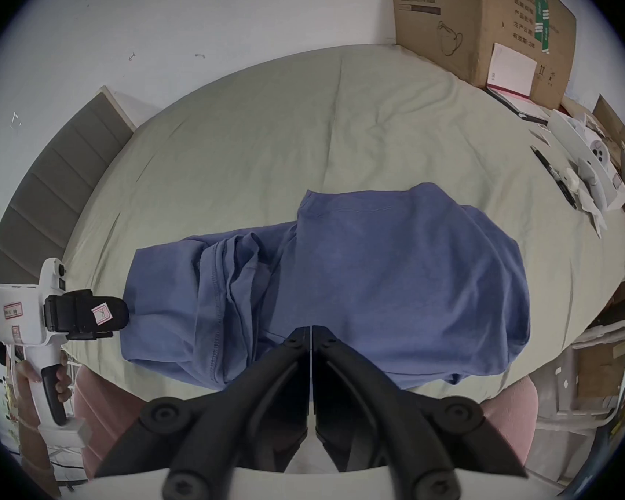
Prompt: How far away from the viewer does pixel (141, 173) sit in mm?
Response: around 401 mm

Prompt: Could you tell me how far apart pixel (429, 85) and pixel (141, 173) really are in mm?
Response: around 755 mm

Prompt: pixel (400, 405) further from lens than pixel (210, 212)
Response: nope

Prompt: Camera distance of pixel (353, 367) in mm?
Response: around 70 mm

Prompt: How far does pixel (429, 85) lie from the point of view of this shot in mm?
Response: around 335 mm

